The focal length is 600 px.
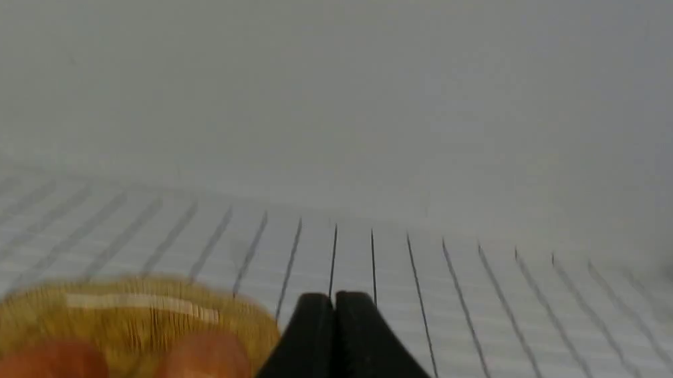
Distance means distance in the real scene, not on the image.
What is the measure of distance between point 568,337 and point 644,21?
336 mm

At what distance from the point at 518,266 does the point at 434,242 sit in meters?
0.101

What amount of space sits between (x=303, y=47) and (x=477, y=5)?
0.196 metres

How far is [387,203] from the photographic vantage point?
0.767m

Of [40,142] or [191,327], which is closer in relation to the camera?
[191,327]

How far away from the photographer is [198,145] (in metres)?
0.767

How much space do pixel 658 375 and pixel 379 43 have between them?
0.425 metres

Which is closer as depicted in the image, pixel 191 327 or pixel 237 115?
pixel 191 327

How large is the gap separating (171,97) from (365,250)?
304 mm

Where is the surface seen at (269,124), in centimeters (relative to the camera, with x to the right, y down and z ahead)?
(-8.2, -7.9, 74.1)

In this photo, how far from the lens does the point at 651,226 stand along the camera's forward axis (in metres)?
0.742

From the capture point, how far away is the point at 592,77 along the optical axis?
673 millimetres

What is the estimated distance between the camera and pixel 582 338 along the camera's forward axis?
590 millimetres

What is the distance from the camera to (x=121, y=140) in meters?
0.777

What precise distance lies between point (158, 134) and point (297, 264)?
0.263 metres

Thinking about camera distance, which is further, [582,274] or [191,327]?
[582,274]

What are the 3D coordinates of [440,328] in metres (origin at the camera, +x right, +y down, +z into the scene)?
(0.097, 0.131, 0.573)

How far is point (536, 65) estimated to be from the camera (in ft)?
2.211

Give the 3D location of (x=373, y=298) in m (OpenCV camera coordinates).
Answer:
(0.036, 0.108, 0.604)

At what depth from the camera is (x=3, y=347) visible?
0.447 m

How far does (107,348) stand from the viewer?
0.472m
